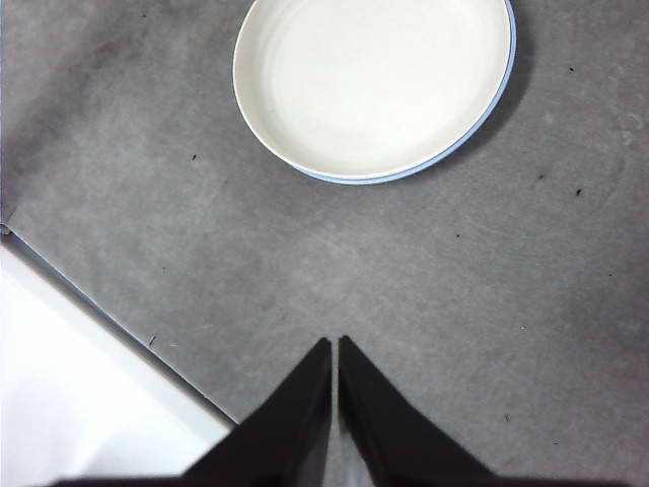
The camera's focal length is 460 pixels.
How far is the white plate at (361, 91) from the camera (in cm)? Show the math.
Physical size ≈ 19.4 cm
Edge pixels: (235, 91), (501, 91)
Size in pixels = 501 − 235 = 266 px
Depth = focal length × physical size / size in pixels = 460 × 19.4 / 266 = 33.5 cm
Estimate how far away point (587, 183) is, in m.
0.29
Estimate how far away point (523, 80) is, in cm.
32.3
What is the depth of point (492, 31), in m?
0.32
